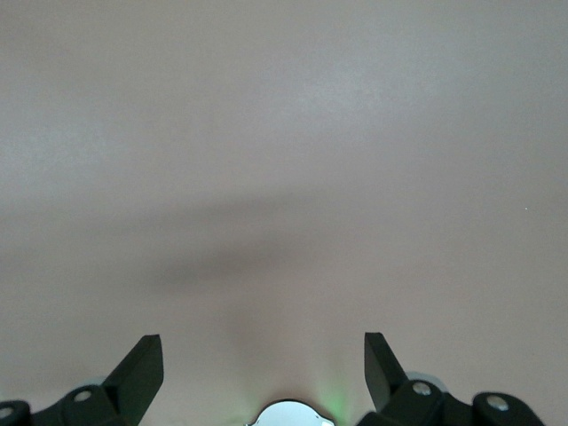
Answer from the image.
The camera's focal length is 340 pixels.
Along the viewing direction, how far away is the spot at pixel (53, 254), in centimetres? Just the number. 67
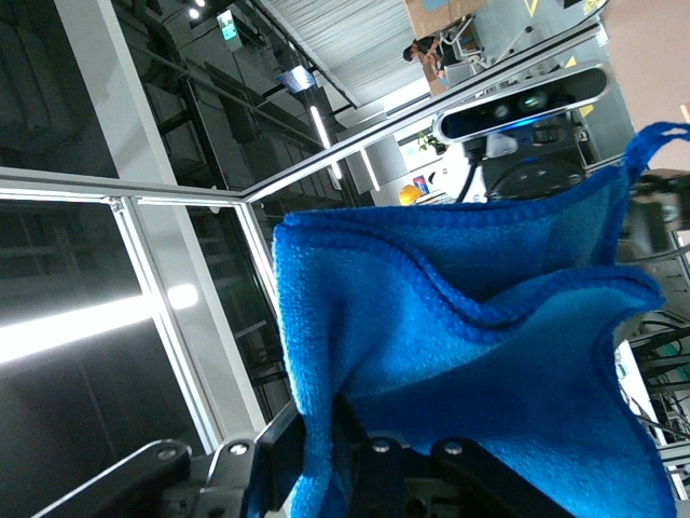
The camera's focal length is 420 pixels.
Along the viewing direction, how far away is the spot at pixel (332, 380), in centimetres? Just the number. 14
